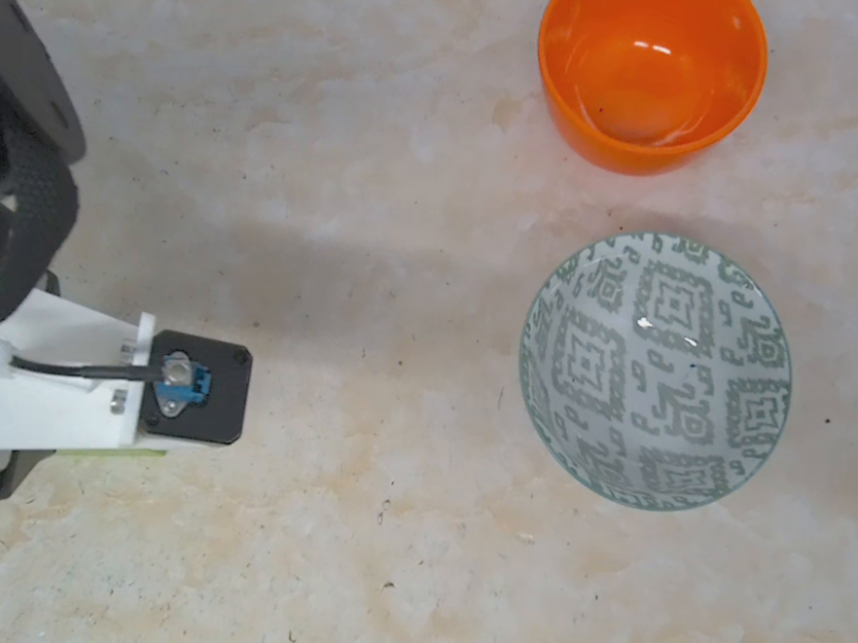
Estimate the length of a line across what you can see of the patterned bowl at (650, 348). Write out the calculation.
Real size ≈ 11.3 cm
Edges: (555, 270), (755, 470)
Size in the image = √((755 - 555)² + (470 - 270)²) = 283 px
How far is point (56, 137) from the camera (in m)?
0.119
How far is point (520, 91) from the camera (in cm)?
36.6
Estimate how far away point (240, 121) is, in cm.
36.7
